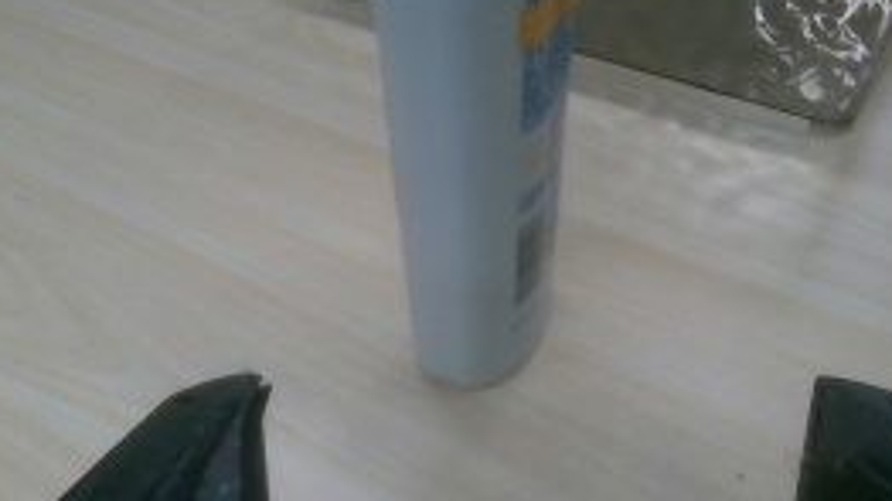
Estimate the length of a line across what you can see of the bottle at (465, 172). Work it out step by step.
Real size ≈ 3.7 cm
Opposite edges: (396, 172), (560, 172)
Size in the image = 560 − 396 = 164 px
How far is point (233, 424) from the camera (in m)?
0.085
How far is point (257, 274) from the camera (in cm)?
24.0
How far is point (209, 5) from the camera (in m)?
0.364
